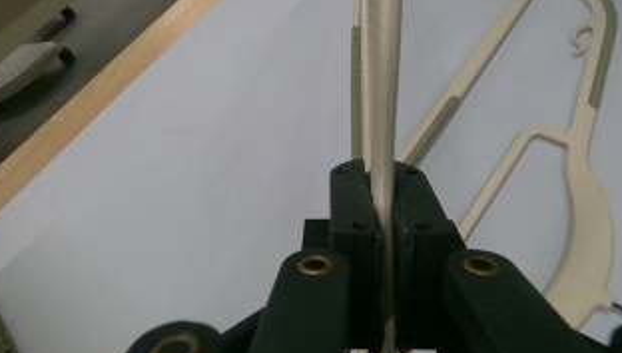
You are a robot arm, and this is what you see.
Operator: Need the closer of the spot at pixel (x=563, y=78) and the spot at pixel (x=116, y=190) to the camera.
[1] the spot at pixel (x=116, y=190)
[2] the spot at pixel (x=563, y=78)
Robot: 2
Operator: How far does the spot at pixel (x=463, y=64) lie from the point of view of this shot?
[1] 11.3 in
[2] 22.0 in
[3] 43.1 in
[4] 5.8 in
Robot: 1
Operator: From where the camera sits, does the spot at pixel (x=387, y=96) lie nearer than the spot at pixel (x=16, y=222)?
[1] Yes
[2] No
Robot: 1
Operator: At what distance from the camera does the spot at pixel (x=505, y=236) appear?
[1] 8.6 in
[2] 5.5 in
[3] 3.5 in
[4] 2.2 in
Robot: 1
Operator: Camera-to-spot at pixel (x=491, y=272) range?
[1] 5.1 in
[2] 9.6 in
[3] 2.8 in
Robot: 3
